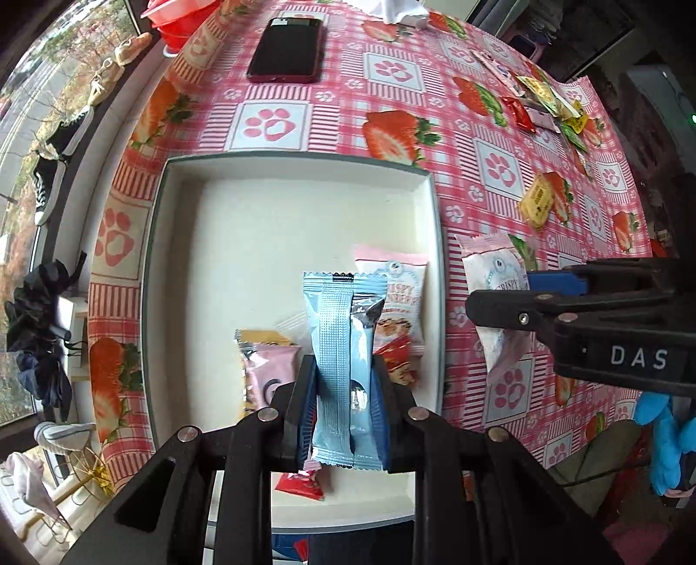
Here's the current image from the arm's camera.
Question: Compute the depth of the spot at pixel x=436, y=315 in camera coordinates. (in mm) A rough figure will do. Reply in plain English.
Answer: Approximately 183 mm.

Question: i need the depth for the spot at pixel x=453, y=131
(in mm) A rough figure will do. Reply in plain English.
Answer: The spot at pixel x=453, y=131 sits about 233 mm away.

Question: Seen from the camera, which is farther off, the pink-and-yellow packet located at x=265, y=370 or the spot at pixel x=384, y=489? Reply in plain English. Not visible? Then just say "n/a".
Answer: The spot at pixel x=384, y=489 is more distant.

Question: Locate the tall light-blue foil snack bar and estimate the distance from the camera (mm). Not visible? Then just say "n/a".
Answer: x=342, y=360, 111 mm

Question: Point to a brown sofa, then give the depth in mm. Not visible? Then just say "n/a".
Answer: n/a

